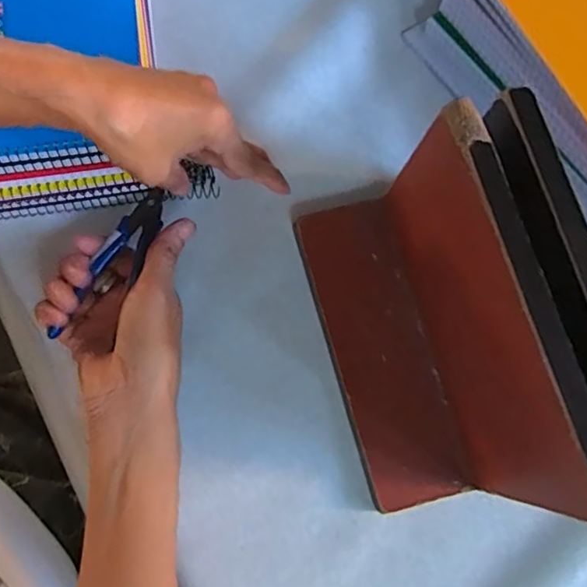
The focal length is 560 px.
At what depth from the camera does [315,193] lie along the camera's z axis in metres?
0.416

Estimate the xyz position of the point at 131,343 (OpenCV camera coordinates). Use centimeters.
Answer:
(-9.5, 2.8, 31.2)

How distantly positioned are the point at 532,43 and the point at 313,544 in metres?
0.370

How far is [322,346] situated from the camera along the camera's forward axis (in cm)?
39.5

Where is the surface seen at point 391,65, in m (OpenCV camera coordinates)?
(0.074, -0.182, 0.446)

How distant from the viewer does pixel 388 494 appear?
36.3cm

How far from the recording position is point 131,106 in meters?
0.285

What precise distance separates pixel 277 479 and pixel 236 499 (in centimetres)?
2.9

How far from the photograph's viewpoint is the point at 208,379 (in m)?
0.379

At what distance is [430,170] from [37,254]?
0.278 meters

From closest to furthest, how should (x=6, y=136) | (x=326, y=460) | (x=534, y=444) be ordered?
(x=534, y=444) → (x=6, y=136) → (x=326, y=460)

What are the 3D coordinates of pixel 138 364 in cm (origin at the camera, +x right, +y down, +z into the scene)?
(-8.9, 4.0, 30.6)

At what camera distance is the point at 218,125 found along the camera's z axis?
0.314 meters

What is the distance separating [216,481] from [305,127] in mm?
263

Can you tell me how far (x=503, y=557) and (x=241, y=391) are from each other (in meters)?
0.191

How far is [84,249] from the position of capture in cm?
34.9

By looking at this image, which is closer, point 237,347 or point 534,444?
point 534,444

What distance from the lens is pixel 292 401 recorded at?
15.07 inches

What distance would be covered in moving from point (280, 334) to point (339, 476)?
0.326 ft

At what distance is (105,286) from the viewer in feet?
1.186

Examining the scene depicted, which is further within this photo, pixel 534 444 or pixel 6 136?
pixel 6 136

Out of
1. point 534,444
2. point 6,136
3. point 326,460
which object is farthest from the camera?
point 326,460

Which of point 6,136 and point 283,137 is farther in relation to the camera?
point 283,137
